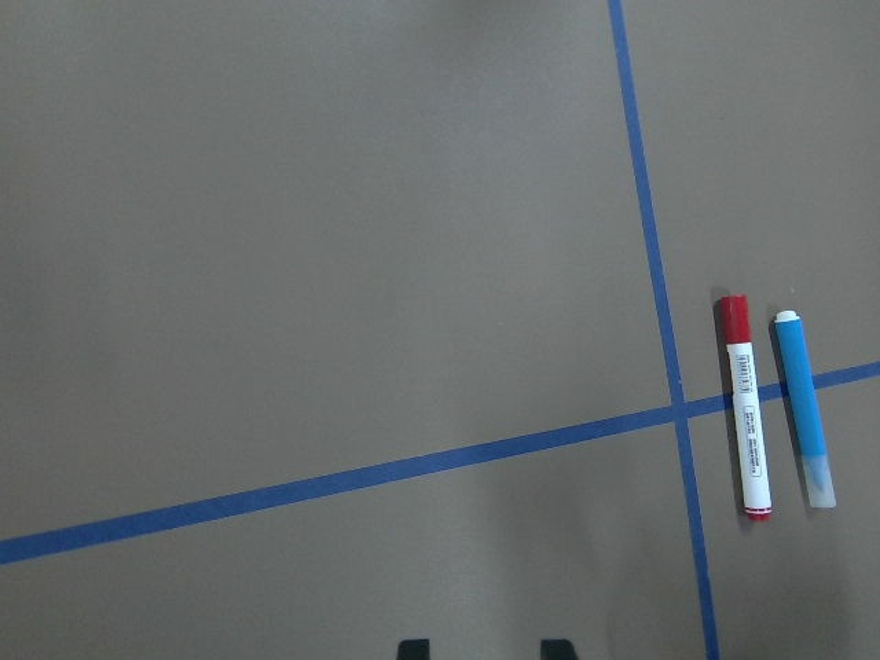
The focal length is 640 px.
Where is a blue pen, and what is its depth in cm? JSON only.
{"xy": [789, 329], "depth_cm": 42.1}
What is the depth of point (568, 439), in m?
0.368
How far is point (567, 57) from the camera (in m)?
0.385
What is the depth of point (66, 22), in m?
0.288
